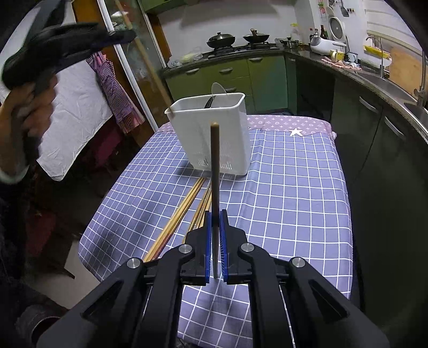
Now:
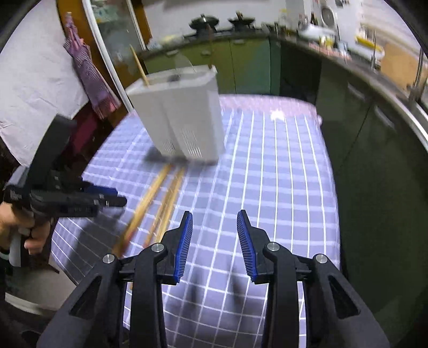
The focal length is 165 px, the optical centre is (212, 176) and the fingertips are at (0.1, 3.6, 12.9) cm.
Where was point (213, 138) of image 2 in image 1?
[243, 155]
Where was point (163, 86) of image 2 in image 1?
[200, 108]
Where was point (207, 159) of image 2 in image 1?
[237, 173]
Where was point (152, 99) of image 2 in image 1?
[189, 119]
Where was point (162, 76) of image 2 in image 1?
[198, 99]
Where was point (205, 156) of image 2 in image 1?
[235, 170]
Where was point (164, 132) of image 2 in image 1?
[199, 149]
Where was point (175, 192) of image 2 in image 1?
[209, 201]
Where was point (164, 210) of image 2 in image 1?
[199, 217]
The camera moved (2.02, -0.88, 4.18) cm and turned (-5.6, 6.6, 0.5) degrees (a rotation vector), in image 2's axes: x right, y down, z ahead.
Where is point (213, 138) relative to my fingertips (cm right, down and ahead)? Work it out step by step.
Same point in image 1: (243, 155)
Lens distortion: small
Corrected for the turn = (243, 155) rotated by (5.6, -6.6, -0.5) degrees = (224, 139)
Disparity in x = 224 - 213 = 11 px
Pixels from centre = 224 - 212 = 12 px
Depth = (focal length × move right - pixels from centre × move ahead) / disparity = (165 × 2.02 - 12 × 4.18) / 11 = (333.3 - 50.16) / 11 = 283.14 / 11 = 25.7 cm
Right of the camera = (x - centre x) × depth / focal length = (213 - 212) × 25.7 / 165 = 0.2 cm
Down from the camera = (y - centre y) × depth / focal length = (138 - 176) × 25.7 / 165 = -5.9 cm
Offset = (right, down, depth) - fingertips = (0.2, -5.9, 25.7) - (0.1, 3.6, 12.9) = (0.1, -9.5, 12.8) cm
Would closing now pinch that exact spot? no
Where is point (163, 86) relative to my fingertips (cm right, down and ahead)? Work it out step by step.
Same point in image 1: (200, 108)
Lens distortion: too large to triangulate
Depth ≈ 19.1 cm
Right of the camera ≈ -6.5 cm
Down from the camera ≈ -12.0 cm
Offset = (right, down, depth) - fingertips = (-6.5, -12.0, 19.1) - (0.1, 3.6, 12.9) = (-6.6, -15.6, 6.2) cm
Would closing now pinch that exact spot? no
